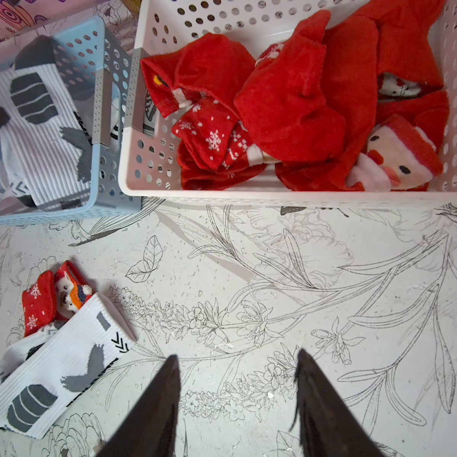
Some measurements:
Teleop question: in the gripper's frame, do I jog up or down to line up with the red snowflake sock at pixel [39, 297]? Down
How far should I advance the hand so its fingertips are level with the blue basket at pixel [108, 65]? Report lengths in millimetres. Approx. 261 millimetres
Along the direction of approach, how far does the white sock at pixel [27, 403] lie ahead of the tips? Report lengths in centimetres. Approx. 12.9 centimetres
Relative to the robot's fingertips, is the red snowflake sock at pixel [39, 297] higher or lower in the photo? Higher
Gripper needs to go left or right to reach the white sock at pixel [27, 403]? Left
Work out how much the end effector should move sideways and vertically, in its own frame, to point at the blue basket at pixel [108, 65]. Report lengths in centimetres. 14.4 centimetres to the left and 10.7 centimetres up
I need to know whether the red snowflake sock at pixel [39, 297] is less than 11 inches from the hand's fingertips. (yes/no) No
